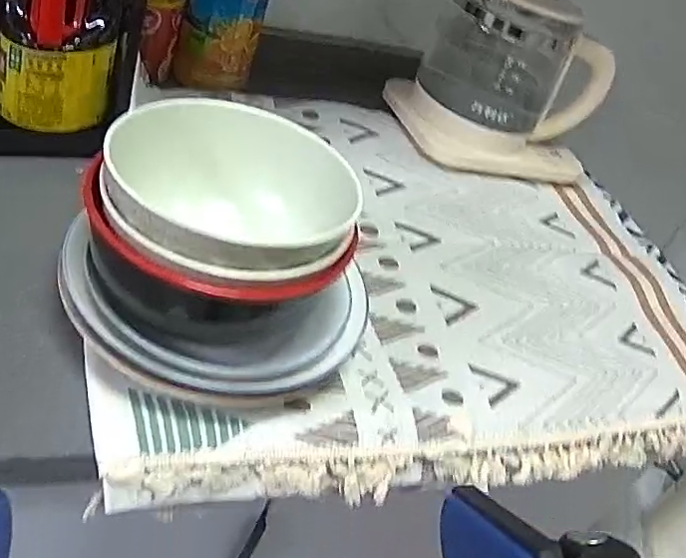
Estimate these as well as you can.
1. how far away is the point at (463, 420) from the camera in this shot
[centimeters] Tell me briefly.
The point at (463, 420) sits 50.6 cm from the camera.
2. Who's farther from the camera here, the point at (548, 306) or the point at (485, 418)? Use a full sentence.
In terms of distance to the camera, between the point at (548, 306) and the point at (485, 418) the larger belongs to the point at (548, 306).
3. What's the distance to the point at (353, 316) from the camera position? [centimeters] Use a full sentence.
The camera is separated from the point at (353, 316) by 48.1 cm.
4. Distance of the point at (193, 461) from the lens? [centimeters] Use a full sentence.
Looking through the camera, the point at (193, 461) is about 40.9 cm away.
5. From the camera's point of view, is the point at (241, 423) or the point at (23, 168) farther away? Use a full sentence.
In this photo, of the point at (23, 168) and the point at (241, 423), the more distant one is the point at (23, 168).
